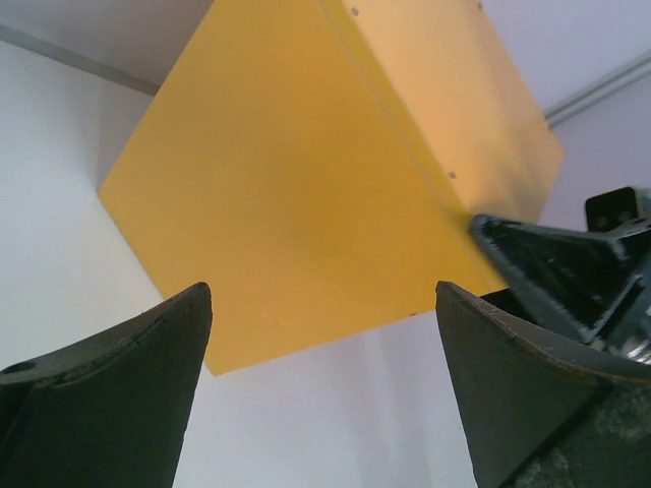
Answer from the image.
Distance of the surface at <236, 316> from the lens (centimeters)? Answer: 37.2
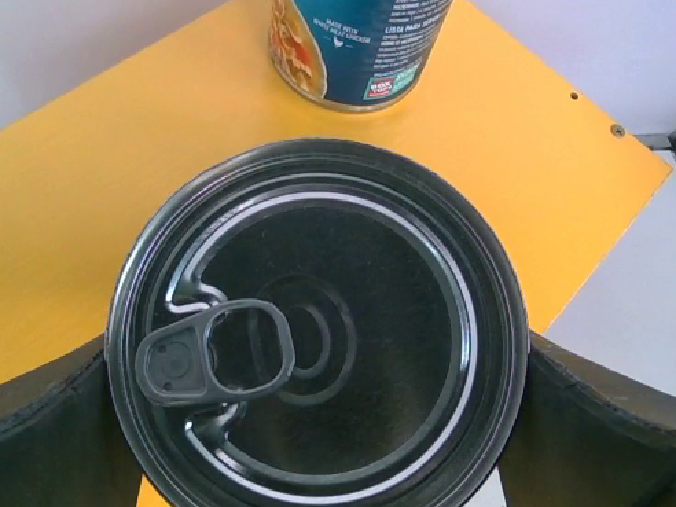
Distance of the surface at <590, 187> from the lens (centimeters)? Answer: 28.8
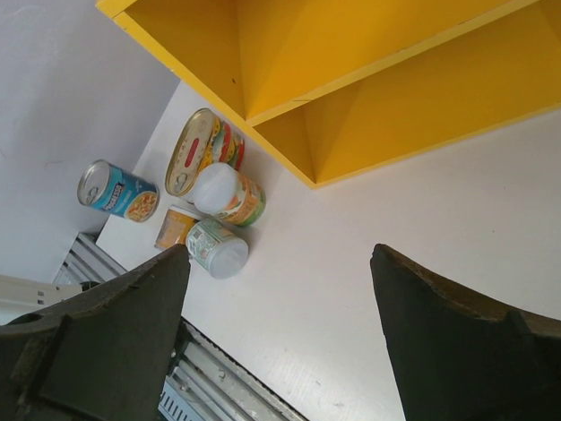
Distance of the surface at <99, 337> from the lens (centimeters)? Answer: 7.6
